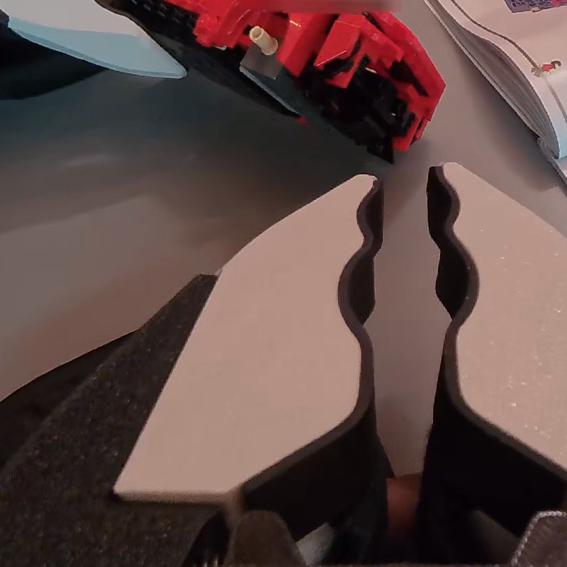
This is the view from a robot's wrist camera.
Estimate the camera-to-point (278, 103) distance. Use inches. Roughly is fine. 8 inches.
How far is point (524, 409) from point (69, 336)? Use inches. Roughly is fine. 7 inches.
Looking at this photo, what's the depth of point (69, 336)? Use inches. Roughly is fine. 9 inches.
